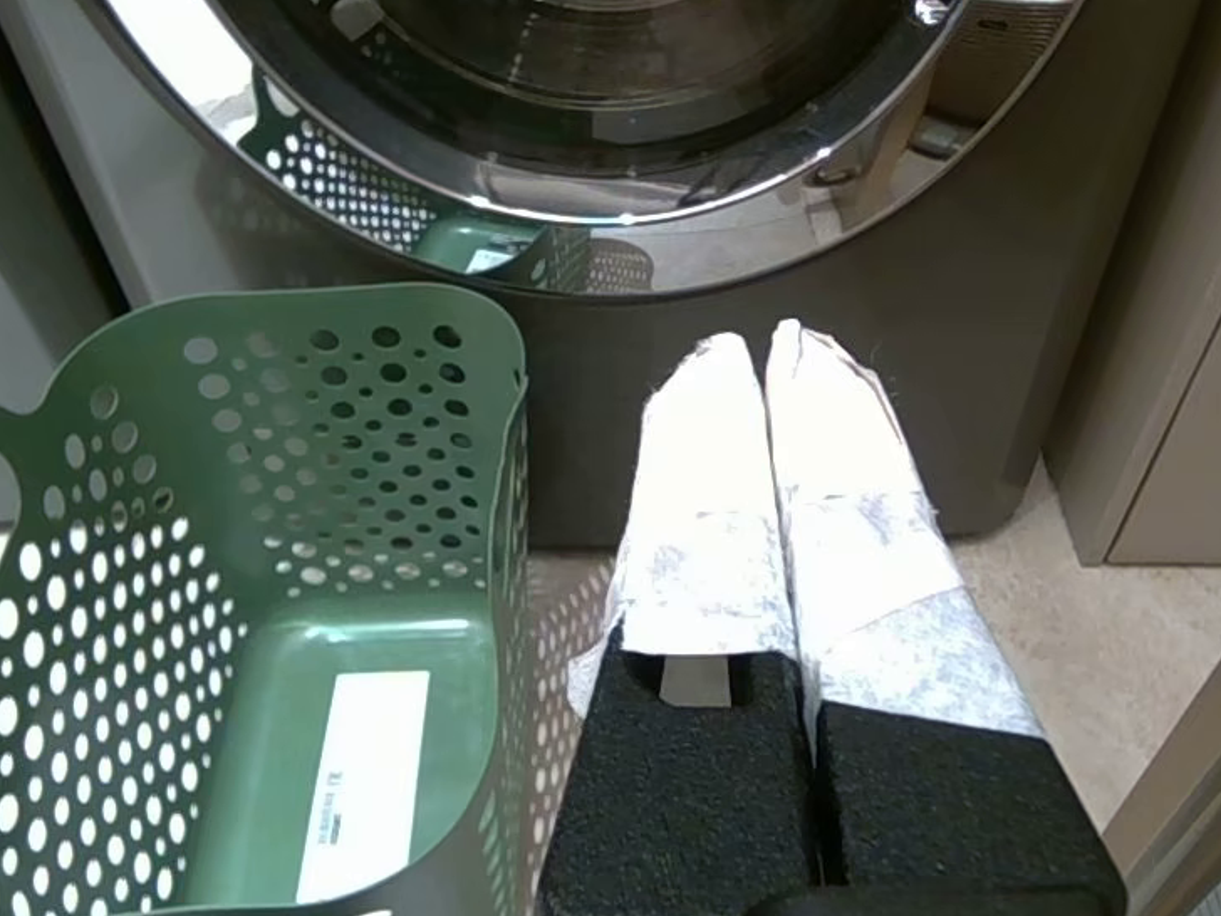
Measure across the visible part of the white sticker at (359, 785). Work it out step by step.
Actual span ≈ 7.0 cm
Opposite edges: (315, 781), (414, 792)
Span in the image = sqrt((414 - 315)^2 + (792 - 781)^2) = 100 px
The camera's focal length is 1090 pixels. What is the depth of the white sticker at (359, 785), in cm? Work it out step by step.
Distance from the camera = focal length * actual span / span in the image = 1090 * 7.0 / 100 = 76.3 cm
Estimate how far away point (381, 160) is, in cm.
61.1
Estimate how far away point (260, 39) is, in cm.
57.0
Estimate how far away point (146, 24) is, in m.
0.57
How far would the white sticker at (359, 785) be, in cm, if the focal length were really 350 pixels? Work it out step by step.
Distance from the camera = focal length * actual span / span in the image = 350 * 7.0 / 100 = 24.5 cm
